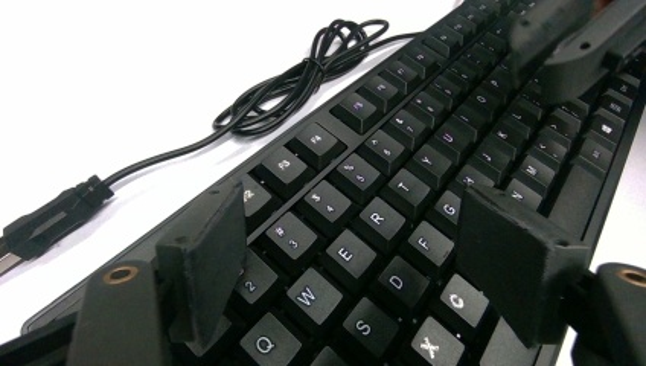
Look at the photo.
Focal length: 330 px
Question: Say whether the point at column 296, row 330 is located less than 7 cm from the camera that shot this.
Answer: nope

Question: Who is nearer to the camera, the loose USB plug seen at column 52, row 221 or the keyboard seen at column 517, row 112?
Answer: the loose USB plug

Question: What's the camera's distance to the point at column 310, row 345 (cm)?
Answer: ~9.7 cm

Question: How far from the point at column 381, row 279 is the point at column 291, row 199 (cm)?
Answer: ~4.3 cm

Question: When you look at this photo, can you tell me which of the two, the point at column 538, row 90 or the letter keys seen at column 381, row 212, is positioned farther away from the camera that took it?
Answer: the point at column 538, row 90

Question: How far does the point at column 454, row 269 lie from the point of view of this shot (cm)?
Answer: ~12.0 cm

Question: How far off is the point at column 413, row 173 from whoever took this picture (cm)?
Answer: ~13.8 cm

